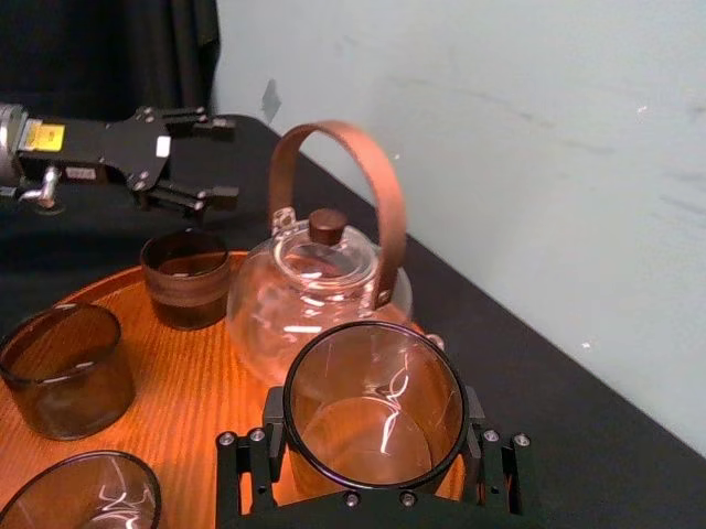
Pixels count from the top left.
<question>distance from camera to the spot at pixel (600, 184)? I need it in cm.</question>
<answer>34.4 centimetres</answer>
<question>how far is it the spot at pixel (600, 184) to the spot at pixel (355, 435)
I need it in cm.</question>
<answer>28.6 centimetres</answer>
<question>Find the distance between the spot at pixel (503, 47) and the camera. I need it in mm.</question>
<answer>380 millimetres</answer>
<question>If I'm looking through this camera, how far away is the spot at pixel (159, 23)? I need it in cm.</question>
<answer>85.1 centimetres</answer>
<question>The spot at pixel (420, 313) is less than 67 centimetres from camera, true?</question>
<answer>Yes</answer>
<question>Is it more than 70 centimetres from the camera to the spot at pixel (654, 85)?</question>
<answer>No</answer>
